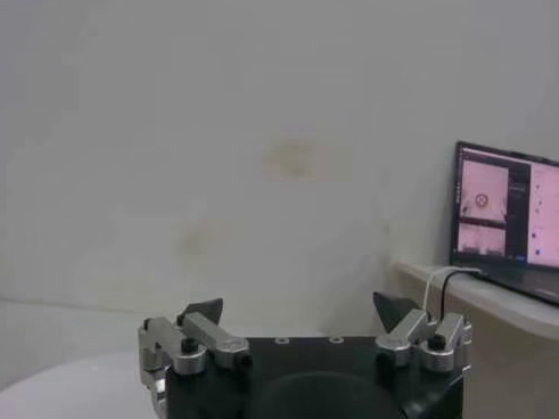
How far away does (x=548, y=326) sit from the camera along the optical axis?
40.7cm

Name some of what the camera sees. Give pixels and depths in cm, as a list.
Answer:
- laptop (525, 215): 77.8 cm

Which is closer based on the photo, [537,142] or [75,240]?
[75,240]

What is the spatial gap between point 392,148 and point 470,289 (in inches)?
12.91

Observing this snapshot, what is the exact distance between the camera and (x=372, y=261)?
2.461 feet

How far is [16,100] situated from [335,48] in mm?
576

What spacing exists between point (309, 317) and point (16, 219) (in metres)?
0.55

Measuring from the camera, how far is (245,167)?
70.2 centimetres

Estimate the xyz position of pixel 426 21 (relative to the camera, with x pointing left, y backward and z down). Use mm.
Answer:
(-298, -760, -382)

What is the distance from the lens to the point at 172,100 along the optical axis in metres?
0.68

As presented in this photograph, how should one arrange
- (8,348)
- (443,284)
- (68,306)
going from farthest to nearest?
(68,306)
(443,284)
(8,348)

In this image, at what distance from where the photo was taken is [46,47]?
64.6 cm

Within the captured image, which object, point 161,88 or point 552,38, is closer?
point 161,88

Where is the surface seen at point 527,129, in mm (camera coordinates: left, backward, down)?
(-543, -812, -175)

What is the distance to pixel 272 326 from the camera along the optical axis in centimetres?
71.4

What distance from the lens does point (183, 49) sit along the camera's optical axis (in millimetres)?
677

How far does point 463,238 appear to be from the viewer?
0.74m

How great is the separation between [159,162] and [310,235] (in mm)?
309
